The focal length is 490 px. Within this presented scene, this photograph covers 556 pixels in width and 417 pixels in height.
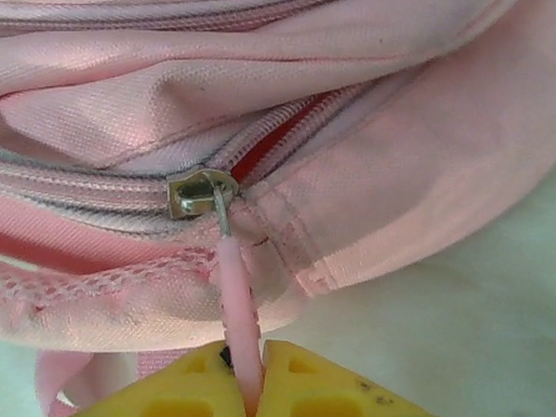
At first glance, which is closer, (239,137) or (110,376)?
(239,137)

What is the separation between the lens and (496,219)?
0.490ft

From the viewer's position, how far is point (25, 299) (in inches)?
4.43

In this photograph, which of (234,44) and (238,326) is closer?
(238,326)

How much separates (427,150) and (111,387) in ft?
0.410

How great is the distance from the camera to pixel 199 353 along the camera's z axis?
8.6 centimetres

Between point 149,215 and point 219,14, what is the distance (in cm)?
5.0

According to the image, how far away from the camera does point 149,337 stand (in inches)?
4.36

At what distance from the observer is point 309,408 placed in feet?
0.238

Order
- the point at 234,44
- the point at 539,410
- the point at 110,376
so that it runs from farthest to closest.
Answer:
the point at 110,376 > the point at 539,410 > the point at 234,44

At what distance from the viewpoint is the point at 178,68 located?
10.4cm

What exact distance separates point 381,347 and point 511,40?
0.092 metres

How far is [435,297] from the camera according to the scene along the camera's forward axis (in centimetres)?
14.7

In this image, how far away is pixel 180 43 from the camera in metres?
0.106

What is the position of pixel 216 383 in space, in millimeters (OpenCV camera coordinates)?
(-9, 27, 76)

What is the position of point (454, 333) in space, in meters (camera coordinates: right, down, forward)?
(0.050, 0.035, 0.143)
